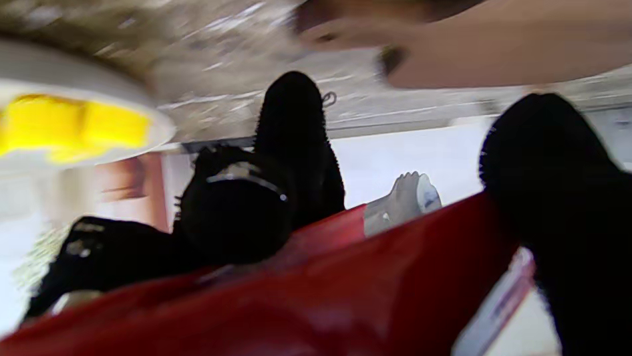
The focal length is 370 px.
more distant: the point at (67, 22) or the point at (488, 49): The point at (488, 49)
more distant: the point at (429, 110) or the point at (584, 57): The point at (429, 110)
more distant: the point at (158, 173) or the point at (12, 104): The point at (158, 173)
the point at (12, 104) distance from the point at (488, 49): 331 mm
true distance the point at (61, 229) to the point at (158, 173): 172 mm
